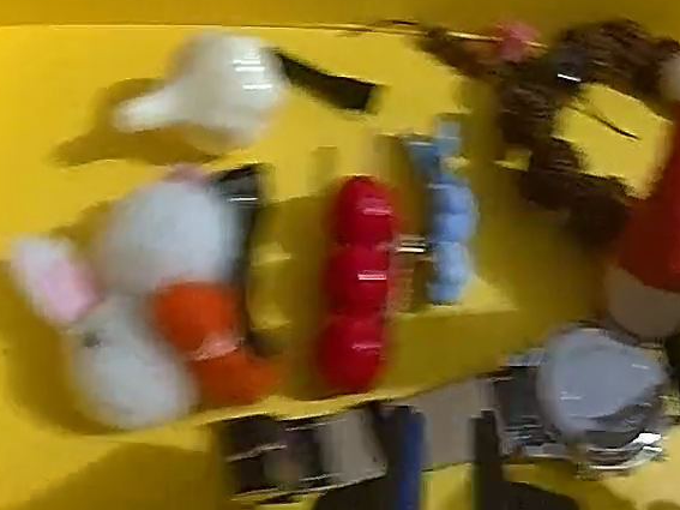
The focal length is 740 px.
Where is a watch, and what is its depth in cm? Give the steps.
Location: (596, 397)
Edges: (557, 330), (606, 472)
Size in pixels = √((606 - 557)² + (472 - 330)²) = 150 px
True size ≈ 3.6 cm
Depth = focal length × true size / size in pixels = 740 × 3.6 / 150 = 17.8 cm
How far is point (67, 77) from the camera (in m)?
0.203
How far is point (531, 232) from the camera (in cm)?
20.7
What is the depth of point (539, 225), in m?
0.209
